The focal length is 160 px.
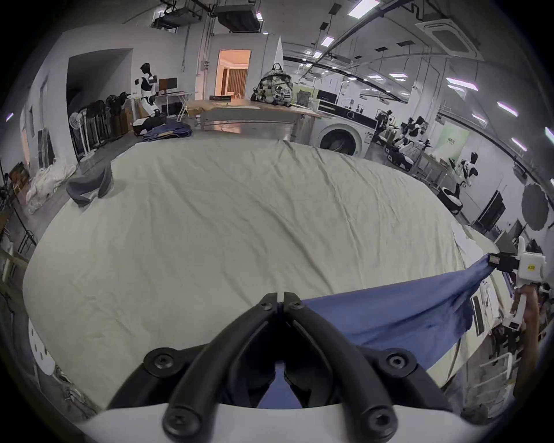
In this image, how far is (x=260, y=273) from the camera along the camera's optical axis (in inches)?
10.79

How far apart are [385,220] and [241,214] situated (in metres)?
0.45

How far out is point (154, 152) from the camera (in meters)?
0.51

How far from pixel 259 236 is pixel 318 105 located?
132.1 centimetres

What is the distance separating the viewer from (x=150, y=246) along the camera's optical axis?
0.25m

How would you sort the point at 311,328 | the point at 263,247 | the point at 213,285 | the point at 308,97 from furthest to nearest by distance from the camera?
the point at 308,97
the point at 263,247
the point at 213,285
the point at 311,328

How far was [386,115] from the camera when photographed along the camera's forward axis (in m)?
4.62

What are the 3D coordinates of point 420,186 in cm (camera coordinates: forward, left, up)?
(86.5, -102.3, 25.6)

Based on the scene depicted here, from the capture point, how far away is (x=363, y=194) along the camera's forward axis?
0.55 m

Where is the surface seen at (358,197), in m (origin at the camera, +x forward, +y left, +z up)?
(0.528, -0.287, 0.087)

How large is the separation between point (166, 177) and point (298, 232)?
413mm

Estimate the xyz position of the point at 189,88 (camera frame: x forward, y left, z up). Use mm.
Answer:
(3662, 2851, 4351)

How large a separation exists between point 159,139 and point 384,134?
7370 mm

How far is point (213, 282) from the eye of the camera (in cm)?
24.3

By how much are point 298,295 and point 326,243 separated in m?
0.14

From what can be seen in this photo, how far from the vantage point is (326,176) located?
1.934ft

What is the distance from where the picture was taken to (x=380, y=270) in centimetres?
32.5

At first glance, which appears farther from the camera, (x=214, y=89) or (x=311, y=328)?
(x=214, y=89)

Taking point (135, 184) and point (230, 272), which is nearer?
point (230, 272)

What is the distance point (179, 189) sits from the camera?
379mm

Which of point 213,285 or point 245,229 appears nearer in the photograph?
point 213,285

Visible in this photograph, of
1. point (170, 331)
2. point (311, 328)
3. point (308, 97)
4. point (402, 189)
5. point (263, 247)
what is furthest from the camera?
point (308, 97)

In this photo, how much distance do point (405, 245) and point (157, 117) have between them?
3.96 meters
